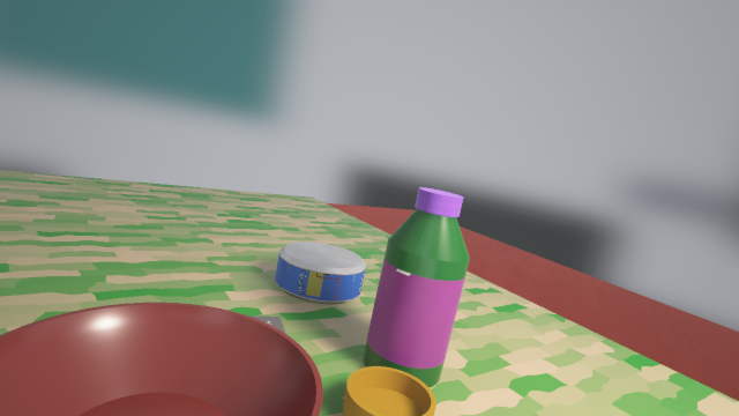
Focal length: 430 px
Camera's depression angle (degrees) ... 9
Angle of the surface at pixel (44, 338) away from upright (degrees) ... 34
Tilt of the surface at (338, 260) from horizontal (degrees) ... 0
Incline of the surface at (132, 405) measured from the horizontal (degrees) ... 0
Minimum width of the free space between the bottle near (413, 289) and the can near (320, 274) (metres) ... 0.07
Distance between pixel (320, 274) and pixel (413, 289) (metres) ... 0.13
